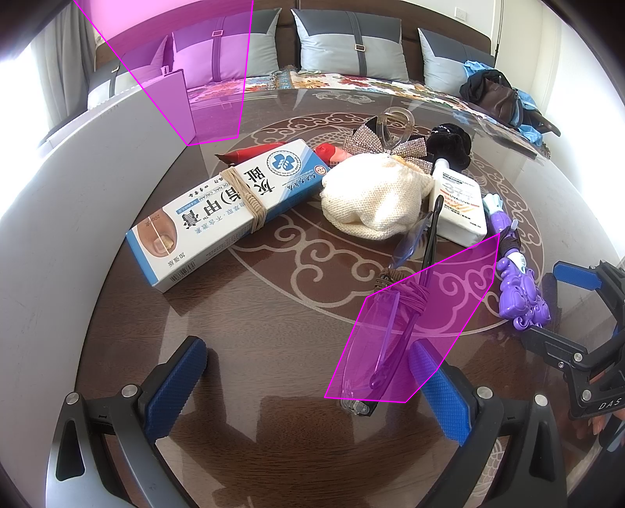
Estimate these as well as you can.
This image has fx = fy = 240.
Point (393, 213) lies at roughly 0.124m from the camera.
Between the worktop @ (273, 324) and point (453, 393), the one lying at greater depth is the worktop @ (273, 324).
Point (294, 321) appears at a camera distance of 0.122m.
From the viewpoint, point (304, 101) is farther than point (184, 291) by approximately 0.205m.
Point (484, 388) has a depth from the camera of 0.062m.
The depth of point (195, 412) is 0.094m.
